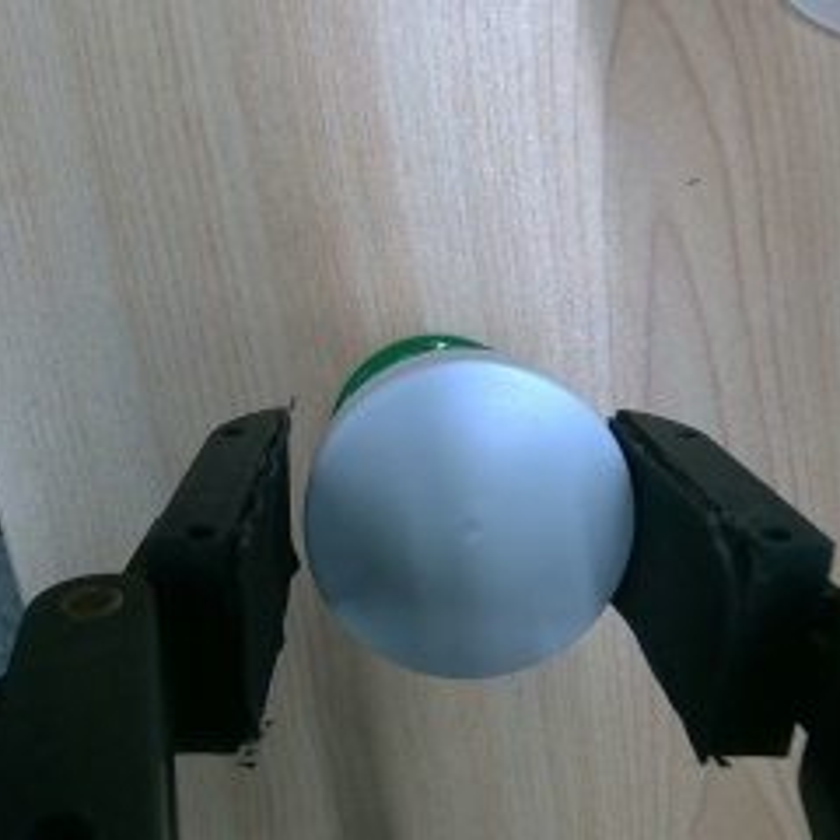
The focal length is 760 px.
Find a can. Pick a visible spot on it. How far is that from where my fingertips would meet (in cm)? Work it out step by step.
Where the fingertips would meet: at (443, 478), depth ≈ 11.2 cm
Can: at (470, 516), depth ≈ 8.5 cm
Forward = object depth - fingertip depth = 8.5 - 11.2 = -2.7 cm
Right of the fingertips ≈ 0.1 cm
Down from the fingertips ≈ 0.2 cm
Distance = sqrt(forward^2 + right^2 + down^2) = sqrt((-2.7)^2 + 0.1^2 + 0.2^2) = 2.7 cm
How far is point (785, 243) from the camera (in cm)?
13.8
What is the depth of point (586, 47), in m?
0.131
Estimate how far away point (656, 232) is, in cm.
13.7
